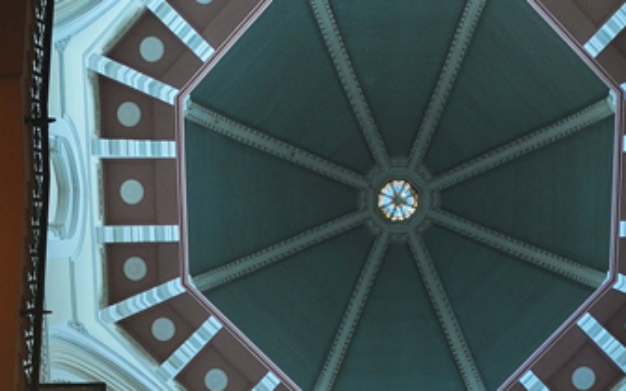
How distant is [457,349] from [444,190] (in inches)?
129

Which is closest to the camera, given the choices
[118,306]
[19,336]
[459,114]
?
[19,336]

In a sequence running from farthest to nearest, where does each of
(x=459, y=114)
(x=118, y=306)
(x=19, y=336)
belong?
1. (x=459, y=114)
2. (x=118, y=306)
3. (x=19, y=336)

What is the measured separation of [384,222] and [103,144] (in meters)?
6.61

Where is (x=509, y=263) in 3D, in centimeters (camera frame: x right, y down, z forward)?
(393, 136, 1738)

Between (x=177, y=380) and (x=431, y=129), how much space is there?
7.01m

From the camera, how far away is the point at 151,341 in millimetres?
14655

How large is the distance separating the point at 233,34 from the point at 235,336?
5.19 metres

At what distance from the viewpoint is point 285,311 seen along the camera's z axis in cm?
1736

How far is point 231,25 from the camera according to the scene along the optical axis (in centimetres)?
1404

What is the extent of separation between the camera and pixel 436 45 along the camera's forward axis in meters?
16.6

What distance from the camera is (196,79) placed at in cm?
1449

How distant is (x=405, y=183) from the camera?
60.1ft

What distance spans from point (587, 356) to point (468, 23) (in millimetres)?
6217

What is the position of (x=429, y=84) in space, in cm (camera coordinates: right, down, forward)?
(232, -221, 1722)

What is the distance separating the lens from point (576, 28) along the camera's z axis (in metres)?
13.4

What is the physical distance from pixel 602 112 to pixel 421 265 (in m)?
5.17

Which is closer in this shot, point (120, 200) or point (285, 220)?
point (120, 200)

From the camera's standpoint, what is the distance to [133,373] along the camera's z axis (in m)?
14.0

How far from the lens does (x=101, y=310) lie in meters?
14.1

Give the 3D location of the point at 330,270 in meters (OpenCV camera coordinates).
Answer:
(0.37, 1.55, 18.14)

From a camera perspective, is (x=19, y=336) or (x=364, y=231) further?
(x=364, y=231)
